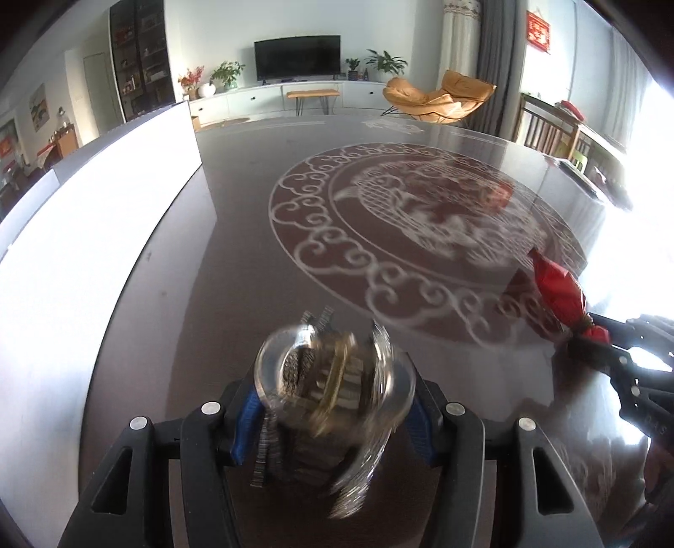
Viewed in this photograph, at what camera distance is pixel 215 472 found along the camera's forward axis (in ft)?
0.158

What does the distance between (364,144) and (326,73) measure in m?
2.713

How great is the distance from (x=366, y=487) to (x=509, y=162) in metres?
0.489

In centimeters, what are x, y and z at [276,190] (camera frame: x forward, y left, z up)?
(23.0, 5.1, 9.7)

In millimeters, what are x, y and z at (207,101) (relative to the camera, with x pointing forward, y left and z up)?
(2027, 1343, 2090)

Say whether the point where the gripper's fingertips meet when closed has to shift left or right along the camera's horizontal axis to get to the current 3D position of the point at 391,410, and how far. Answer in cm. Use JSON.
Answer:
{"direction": "right", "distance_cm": 2.1}

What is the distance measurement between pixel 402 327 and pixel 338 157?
0.773ft

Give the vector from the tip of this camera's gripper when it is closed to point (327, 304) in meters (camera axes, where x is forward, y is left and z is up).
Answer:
(0.016, 0.002, 0.028)

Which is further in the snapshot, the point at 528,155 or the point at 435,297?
the point at 528,155

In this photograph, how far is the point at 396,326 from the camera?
136mm

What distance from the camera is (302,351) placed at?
9.0cm

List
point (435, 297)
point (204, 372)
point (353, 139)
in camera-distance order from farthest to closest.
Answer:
1. point (353, 139)
2. point (435, 297)
3. point (204, 372)

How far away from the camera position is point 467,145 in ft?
1.172

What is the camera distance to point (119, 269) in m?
0.145

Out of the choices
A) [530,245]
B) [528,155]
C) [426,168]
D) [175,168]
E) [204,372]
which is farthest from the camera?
[528,155]

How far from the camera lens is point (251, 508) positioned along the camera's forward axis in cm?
7.8

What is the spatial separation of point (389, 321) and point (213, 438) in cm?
10.5

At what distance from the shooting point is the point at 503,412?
10.1 centimetres

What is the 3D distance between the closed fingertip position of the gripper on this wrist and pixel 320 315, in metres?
0.026

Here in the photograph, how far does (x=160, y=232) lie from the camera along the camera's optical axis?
19.5 centimetres

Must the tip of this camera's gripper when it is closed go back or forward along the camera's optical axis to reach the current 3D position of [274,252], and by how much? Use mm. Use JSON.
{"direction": "forward", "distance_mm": 43}

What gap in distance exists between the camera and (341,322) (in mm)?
139

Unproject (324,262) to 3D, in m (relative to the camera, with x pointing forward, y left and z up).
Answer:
(0.167, 0.003, 0.020)

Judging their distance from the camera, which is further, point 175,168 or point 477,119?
point 477,119

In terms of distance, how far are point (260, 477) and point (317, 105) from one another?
2.847 metres

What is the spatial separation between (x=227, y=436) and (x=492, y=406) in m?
0.121
